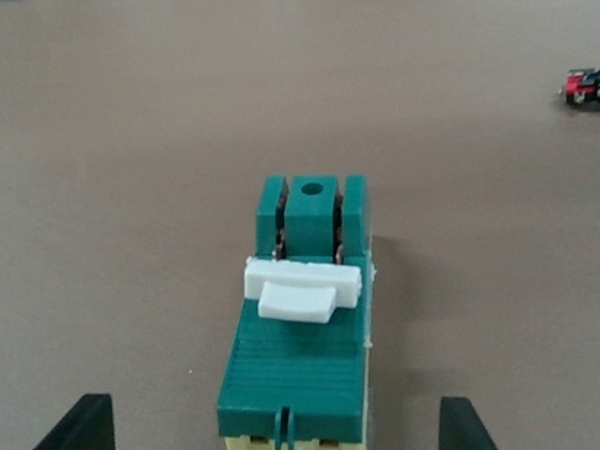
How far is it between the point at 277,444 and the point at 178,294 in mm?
105

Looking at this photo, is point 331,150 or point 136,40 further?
point 136,40

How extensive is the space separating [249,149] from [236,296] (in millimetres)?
131

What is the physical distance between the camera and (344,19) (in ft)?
1.784

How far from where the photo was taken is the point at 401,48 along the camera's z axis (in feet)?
1.532

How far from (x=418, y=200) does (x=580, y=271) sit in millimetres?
86

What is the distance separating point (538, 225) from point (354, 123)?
143 millimetres

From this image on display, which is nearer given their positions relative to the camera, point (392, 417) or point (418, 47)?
point (392, 417)

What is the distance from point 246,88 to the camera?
0.429 meters

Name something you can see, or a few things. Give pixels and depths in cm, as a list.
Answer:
- white lever (305, 290): 18.1 cm

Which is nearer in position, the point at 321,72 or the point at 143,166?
the point at 143,166

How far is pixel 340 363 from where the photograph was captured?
17.3cm

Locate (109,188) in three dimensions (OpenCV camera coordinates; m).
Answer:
(-0.110, -0.021, 0.330)

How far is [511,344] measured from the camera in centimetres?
21.1

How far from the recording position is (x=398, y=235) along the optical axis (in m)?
0.271

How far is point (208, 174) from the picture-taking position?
332 mm

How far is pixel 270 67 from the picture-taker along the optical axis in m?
0.458

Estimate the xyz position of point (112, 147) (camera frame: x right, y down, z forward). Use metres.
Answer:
(-0.122, -0.051, 0.370)
